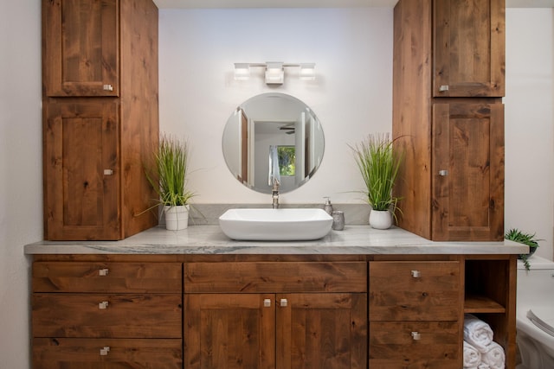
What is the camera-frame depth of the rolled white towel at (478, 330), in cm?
152.3
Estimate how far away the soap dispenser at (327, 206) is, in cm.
196.7
